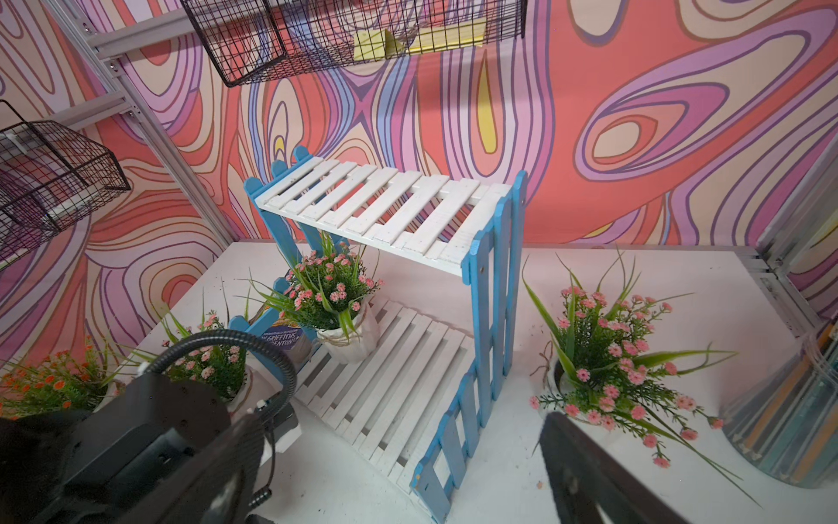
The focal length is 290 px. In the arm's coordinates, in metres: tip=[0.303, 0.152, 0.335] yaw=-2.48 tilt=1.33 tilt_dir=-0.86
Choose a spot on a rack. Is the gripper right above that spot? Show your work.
Rack: at (408, 402)
Spot straight below the gripper: below the picture
Error right in the picture ≈ -0.058 m
Error up in the picture ≈ 0.159 m
Picture right, in the arm's axes = (cos(yaw), sin(yaw)) = (cos(-2.48), sin(-2.48)) = (-0.789, -0.614)
Picture up, in the arm's axes = (-sin(yaw), cos(yaw)) = (0.614, -0.789)
Move = error right * picture right + error up * picture up = -0.058 * (-0.789, -0.614) + 0.159 * (0.614, -0.789) = (0.143, -0.090) m
Target = tip + move = (0.303, 0.152) + (0.143, -0.090) = (0.446, 0.062) m
Distance to move = sqrt(0.143^2 + (-0.090)^2) = 0.169 m
Lined up (within 0.02 m)? 0.169 >= 0.02, so no
